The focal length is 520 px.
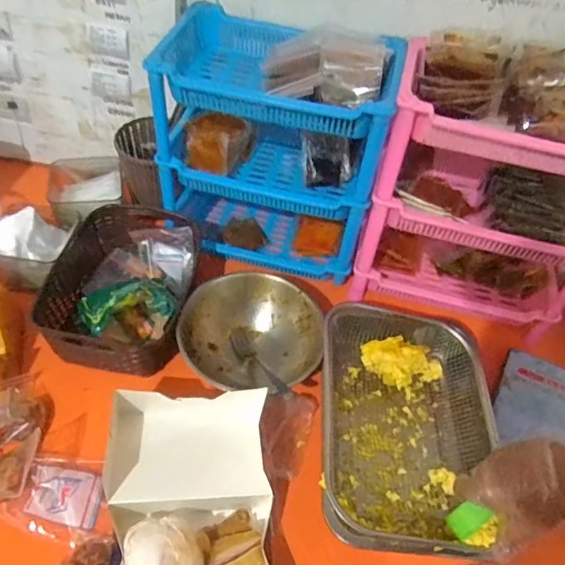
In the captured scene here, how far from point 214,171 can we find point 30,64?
38.6 centimetres

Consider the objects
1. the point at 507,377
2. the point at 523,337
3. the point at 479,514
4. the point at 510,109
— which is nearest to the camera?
the point at 479,514

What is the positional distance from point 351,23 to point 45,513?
0.757 meters

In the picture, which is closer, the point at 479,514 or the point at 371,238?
the point at 479,514

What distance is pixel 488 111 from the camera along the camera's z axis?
0.675 m

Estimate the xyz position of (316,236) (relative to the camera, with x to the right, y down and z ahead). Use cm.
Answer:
(5.7, -7.7, 88.0)

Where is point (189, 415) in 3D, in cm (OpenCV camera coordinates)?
(-11.0, 15.8, 60.4)

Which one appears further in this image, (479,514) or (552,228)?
(552,228)

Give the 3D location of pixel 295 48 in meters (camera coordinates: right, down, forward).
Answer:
(0.016, -0.295, 0.657)

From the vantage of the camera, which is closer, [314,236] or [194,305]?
[194,305]

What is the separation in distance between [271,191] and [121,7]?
14.22 inches

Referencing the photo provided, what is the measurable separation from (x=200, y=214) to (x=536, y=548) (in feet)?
2.303

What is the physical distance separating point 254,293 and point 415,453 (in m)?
0.311

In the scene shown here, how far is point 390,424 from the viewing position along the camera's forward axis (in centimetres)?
67.4

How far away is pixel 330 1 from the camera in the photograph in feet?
2.436

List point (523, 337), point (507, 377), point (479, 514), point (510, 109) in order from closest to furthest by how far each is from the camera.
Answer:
point (479, 514) → point (510, 109) → point (507, 377) → point (523, 337)

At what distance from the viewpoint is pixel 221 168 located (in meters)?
0.767

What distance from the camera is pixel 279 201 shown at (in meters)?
0.753

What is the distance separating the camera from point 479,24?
721mm

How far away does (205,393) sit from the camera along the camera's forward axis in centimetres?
72.3

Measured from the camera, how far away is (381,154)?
2.114 ft

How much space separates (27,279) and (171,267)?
213 mm

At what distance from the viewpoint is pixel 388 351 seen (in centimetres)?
68.9
